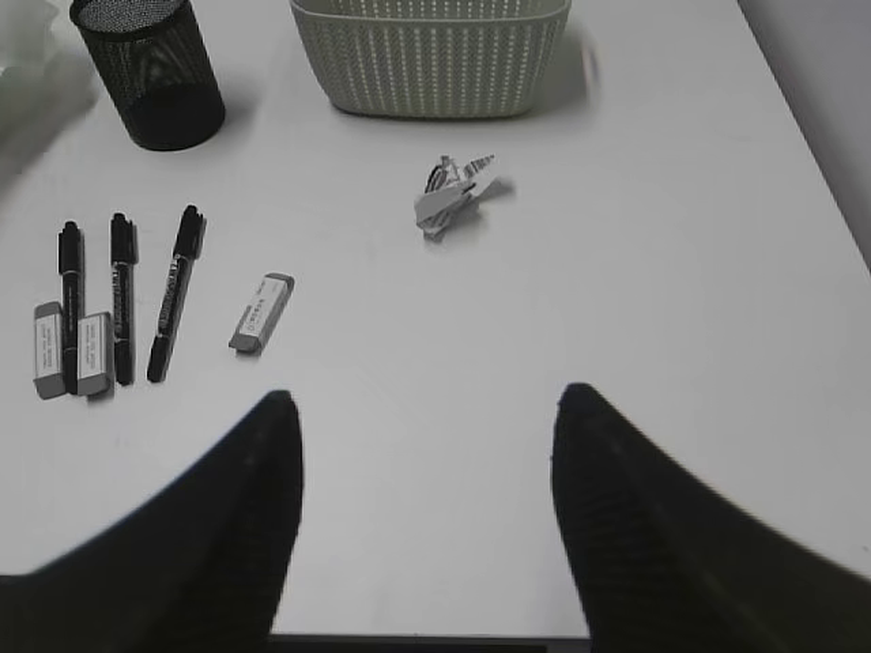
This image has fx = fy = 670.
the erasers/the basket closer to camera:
the erasers
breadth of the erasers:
0.021 metres
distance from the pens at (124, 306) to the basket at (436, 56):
0.264 metres
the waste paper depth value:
0.433 metres
